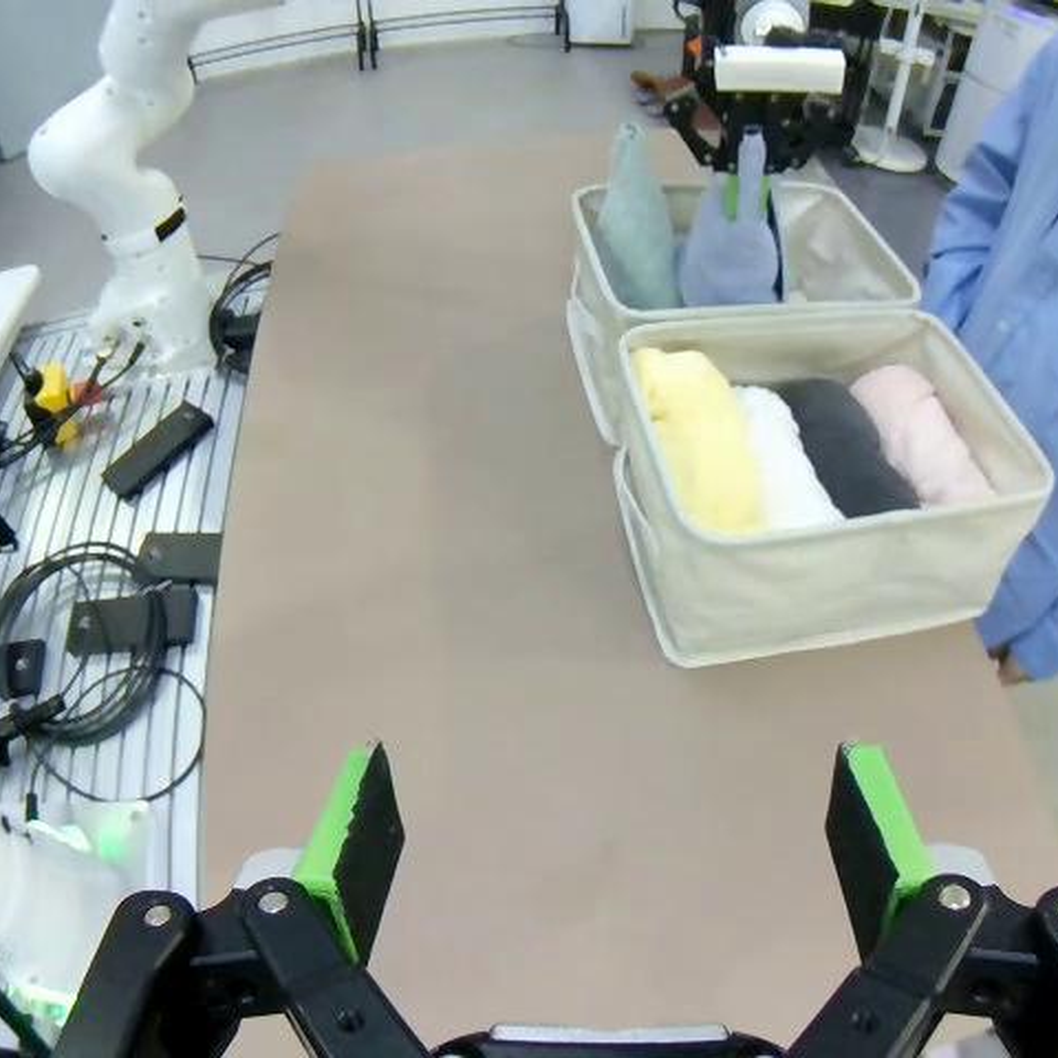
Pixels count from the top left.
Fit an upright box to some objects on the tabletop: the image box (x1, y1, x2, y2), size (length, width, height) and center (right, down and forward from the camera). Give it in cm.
beige fabric storage bin: [615, 311, 1054, 668], [30.1, 23.7, 13.9], [22.0, -4.3, 58.2] cm

